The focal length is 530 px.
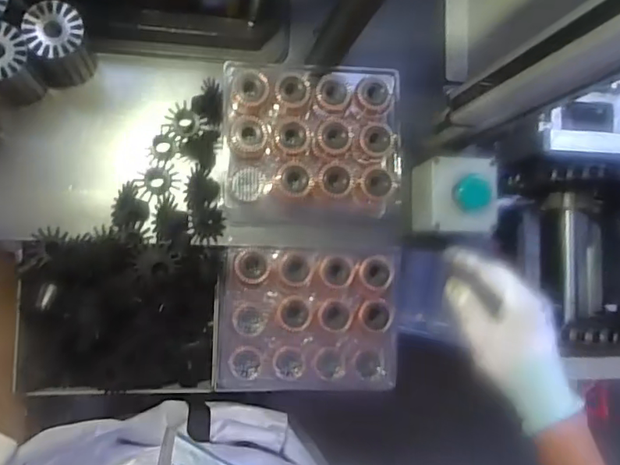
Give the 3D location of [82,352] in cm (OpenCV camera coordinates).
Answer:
(-24.1, 12.7, 55.2)

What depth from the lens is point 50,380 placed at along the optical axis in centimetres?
55.9

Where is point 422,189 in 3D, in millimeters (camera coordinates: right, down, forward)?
(125, -47, 601)

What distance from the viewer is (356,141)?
57.8 cm

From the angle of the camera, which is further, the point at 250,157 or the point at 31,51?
the point at 250,157

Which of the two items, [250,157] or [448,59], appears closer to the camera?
[250,157]

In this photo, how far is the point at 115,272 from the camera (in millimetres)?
531

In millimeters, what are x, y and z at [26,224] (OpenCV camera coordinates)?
(-297, -9, 543)

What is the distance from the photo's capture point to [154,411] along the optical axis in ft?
1.915

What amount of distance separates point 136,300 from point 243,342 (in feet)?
0.405

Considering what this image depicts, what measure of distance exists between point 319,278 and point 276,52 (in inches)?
10.51

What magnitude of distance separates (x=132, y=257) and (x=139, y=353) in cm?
10.9

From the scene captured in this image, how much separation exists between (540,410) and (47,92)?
1.862 ft

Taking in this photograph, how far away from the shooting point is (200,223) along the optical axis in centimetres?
56.8

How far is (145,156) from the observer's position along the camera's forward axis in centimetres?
56.2

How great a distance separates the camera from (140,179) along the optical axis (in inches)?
22.05

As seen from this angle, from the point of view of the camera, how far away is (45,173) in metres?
0.549

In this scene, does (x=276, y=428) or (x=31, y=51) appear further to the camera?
(x=276, y=428)

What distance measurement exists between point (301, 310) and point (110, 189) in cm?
24.1

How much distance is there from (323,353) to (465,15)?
0.437 metres

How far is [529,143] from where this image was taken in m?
0.654

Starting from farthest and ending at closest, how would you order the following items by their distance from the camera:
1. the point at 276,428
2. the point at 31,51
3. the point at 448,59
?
the point at 448,59 > the point at 276,428 > the point at 31,51

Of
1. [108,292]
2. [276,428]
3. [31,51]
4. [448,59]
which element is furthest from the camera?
[448,59]
